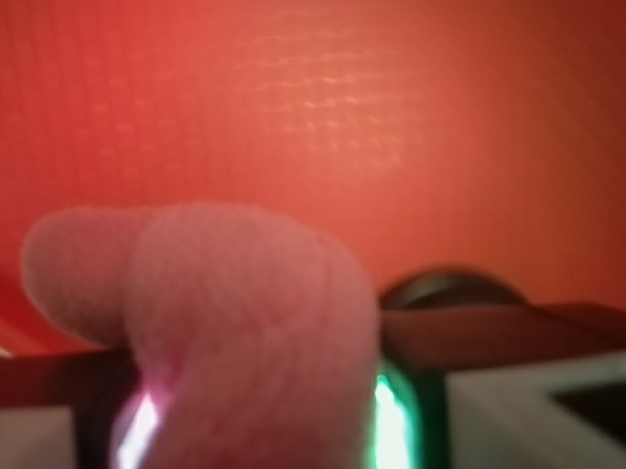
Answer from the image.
Q1. When you look at this photo, can you tell me which of the two, the surface at (26, 6) or the surface at (587, 125), is positioned farther away from the camera that took it?
A1. The surface at (587, 125)

Q2. Please report the distance between the lens and the surface at (381, 41). Answer in millimetres.
A2. Roughly 166 mm

Q3. Assess if the surface at (617, 33) is at a larger distance from the camera than the surface at (160, 65). True or false?
A3. True

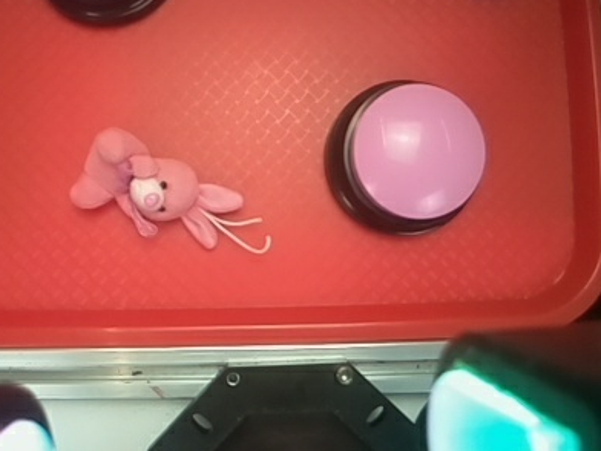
Q4. Please report the distance between the lens and the surface at (224, 296). Answer in millimetres.
A4. Roughly 281 mm

